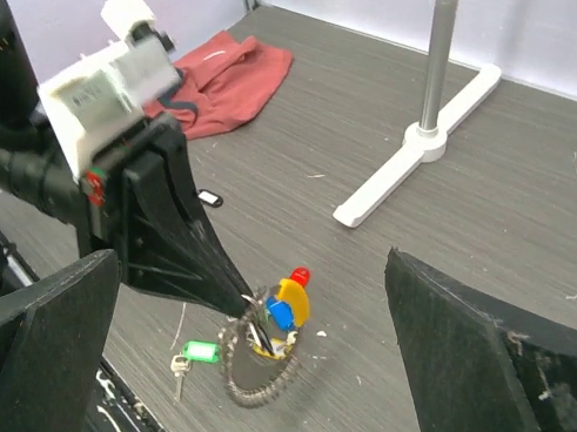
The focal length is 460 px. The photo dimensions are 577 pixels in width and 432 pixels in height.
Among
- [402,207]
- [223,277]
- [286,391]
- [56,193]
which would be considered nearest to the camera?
[56,193]

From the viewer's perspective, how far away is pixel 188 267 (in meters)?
0.282

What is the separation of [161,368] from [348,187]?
339 millimetres

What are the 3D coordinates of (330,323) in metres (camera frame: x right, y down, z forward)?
(0.048, 0.123, 0.534)

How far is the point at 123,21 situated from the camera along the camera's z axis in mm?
215

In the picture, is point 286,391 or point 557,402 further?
point 286,391

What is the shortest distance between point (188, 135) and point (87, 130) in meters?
0.559

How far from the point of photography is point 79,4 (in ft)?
2.506

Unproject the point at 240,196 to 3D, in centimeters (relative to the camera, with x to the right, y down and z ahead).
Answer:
(-7.1, -2.8, 67.0)

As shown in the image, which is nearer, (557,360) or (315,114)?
(557,360)

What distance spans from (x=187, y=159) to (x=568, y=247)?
0.480m

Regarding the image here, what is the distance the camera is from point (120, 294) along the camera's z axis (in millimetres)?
598

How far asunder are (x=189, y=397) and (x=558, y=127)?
0.604m

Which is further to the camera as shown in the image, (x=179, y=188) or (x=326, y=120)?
(x=326, y=120)

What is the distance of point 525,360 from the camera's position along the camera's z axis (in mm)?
75

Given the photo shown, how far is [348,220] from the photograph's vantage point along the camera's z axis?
1.933ft

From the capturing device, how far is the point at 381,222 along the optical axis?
60.9 centimetres

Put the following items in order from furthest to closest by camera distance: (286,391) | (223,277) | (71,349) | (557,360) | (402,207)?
(402,207), (286,391), (223,277), (71,349), (557,360)

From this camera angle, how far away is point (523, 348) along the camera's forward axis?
7.6cm

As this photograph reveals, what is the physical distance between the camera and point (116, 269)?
148 millimetres

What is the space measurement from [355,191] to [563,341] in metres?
0.573

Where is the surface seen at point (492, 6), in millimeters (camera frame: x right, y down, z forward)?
(305, -314, 699)

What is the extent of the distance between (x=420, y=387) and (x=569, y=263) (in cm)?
50.2
